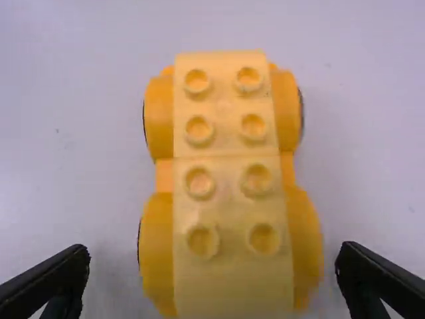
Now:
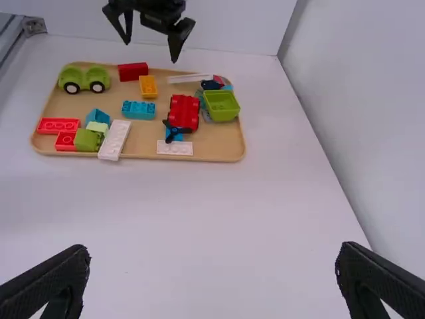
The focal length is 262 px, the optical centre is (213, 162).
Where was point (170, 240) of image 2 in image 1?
out of view
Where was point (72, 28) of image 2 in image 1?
out of view
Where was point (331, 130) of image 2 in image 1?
out of view
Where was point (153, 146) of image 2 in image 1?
out of view
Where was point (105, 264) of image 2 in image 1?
out of view
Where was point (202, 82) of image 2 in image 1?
out of view
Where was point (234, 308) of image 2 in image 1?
out of view
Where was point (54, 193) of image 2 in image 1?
out of view
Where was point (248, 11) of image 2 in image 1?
out of view
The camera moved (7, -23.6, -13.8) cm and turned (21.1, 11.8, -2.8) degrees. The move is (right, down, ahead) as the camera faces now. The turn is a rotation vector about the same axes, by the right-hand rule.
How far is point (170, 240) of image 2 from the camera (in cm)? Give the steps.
Match in image 1: out of view, so can't triangulate
Estimated depth: about 38.3 cm
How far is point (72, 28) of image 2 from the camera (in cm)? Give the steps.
Match in image 1: out of view, so can't triangulate
Estimated depth: about 65.1 cm
